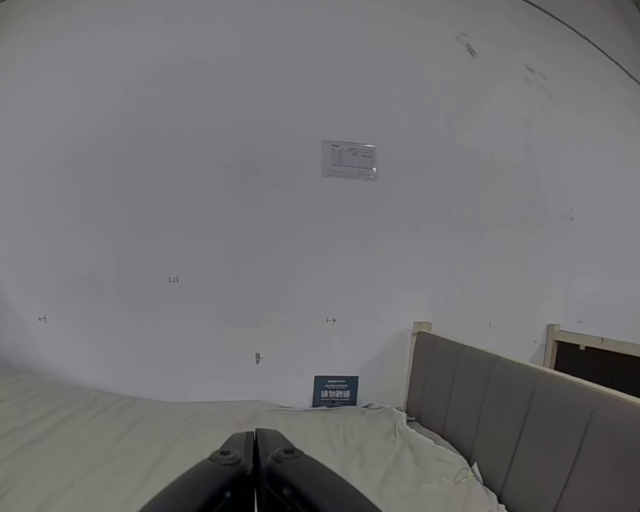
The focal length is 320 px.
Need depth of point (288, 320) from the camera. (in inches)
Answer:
46.1 inches
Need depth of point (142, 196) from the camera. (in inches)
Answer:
44.4 inches
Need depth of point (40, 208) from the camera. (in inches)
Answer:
41.1 inches
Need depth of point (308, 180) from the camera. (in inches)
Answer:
48.7 inches
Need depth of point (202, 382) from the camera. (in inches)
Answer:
42.9 inches
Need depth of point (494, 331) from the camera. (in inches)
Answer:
51.2 inches
